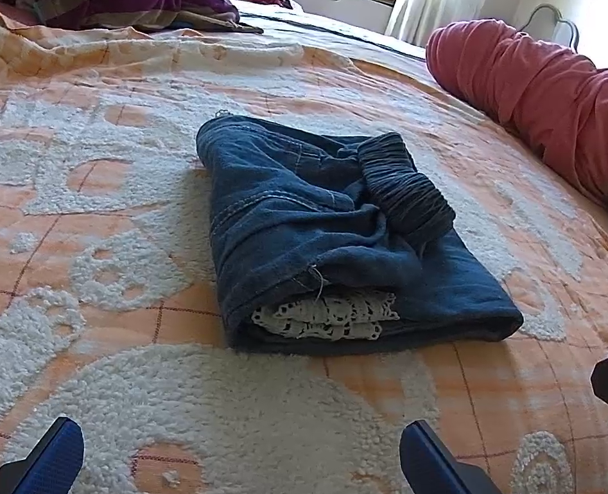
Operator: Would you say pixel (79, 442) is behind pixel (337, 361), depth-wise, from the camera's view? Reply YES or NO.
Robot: NO
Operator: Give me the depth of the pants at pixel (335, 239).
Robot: 16.4 cm
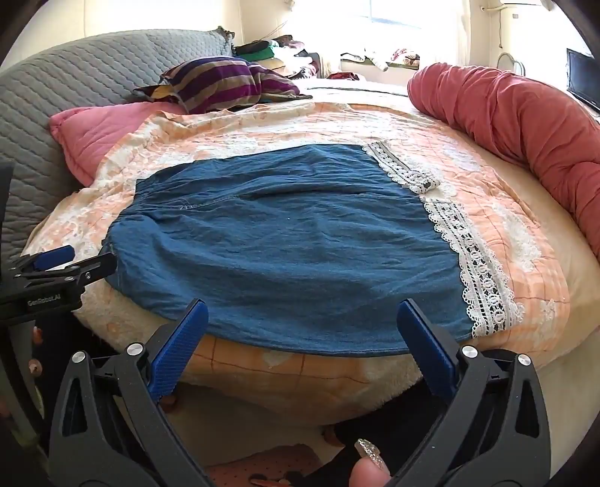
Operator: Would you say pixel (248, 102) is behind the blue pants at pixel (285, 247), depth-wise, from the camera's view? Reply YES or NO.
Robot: YES
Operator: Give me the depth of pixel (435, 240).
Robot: 22.5 cm
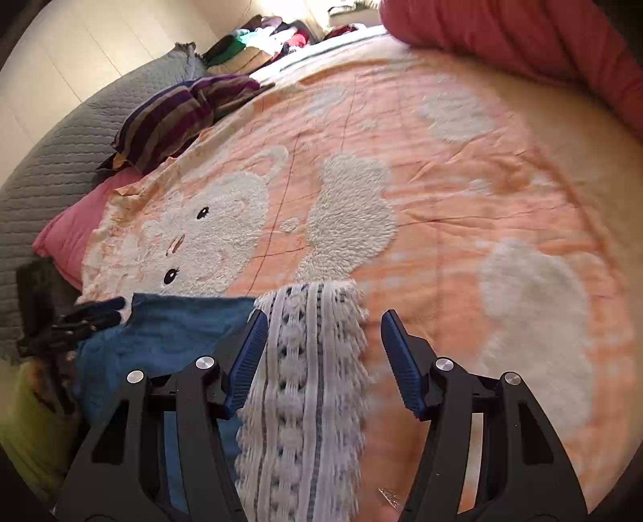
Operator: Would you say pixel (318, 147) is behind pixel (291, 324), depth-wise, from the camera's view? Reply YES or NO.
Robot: YES
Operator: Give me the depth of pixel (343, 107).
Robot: 35.8 cm
